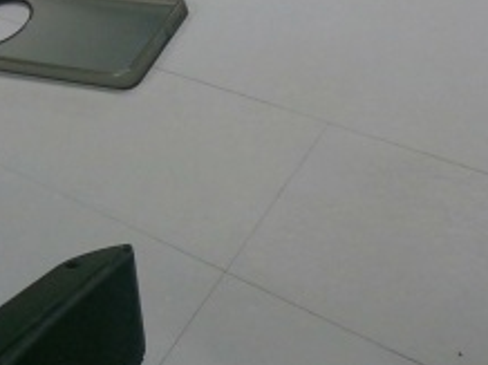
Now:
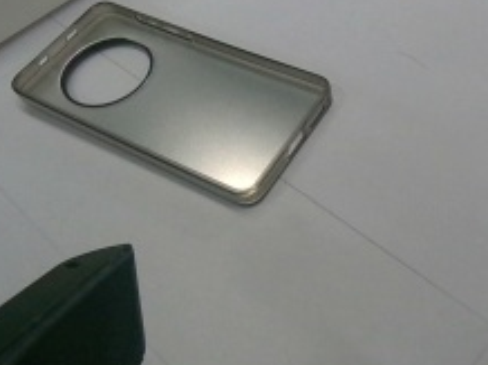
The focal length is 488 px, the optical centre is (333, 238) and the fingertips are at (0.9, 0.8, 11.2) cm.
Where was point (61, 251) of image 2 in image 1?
out of view
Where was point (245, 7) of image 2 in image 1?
out of view
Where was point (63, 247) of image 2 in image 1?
out of view
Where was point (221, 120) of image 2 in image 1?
[96, 37]
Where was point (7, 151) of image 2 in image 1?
out of view
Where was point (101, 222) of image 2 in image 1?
[1, 123]
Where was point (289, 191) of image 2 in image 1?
[162, 74]
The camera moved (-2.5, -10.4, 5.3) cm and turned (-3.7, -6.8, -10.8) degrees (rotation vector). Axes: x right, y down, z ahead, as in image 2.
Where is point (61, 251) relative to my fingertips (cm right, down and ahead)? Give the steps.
Match in image 1: out of view, so can't triangulate
Depth: about 22.4 cm
Right of the camera = (x - centre x) * depth / focal length = (61 - 333) * 22.4 / 488 = -12.5 cm
Down from the camera = (y - centre y) * depth / focal length = (251 - 238) * 22.4 / 488 = 0.6 cm
From the fingertips = (right, down, depth) - fingertips = (-12.5, 0.6, 22.4) - (0.9, 0.8, 11.2) = (-13.4, -0.2, 11.2) cm
Between the fingers? no
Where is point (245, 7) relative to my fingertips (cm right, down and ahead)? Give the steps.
Match in image 1: out of view, so can't triangulate
Depth: about 29.3 cm
Right of the camera: about -5.4 cm
Down from the camera: about -14.0 cm
From the fingertips = (right, down, depth) - fingertips = (-5.4, -14.0, 29.3) - (0.9, 0.8, 11.2) = (-6.3, -14.8, 18.1) cm
Between the fingers? no
